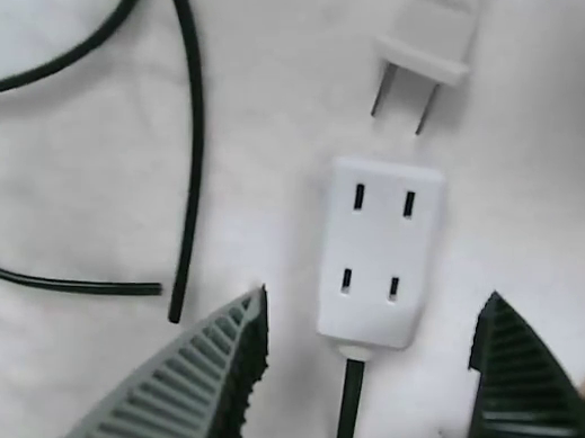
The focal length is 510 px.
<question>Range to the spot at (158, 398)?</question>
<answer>9.0 cm</answer>
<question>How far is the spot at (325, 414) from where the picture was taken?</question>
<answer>16.4 cm</answer>
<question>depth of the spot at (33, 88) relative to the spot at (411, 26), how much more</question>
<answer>3.3 cm</answer>
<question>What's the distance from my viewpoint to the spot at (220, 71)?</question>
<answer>13.9 cm</answer>
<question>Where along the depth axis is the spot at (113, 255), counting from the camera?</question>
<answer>16.1 cm</answer>
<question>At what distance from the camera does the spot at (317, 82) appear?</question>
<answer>13.6 cm</answer>
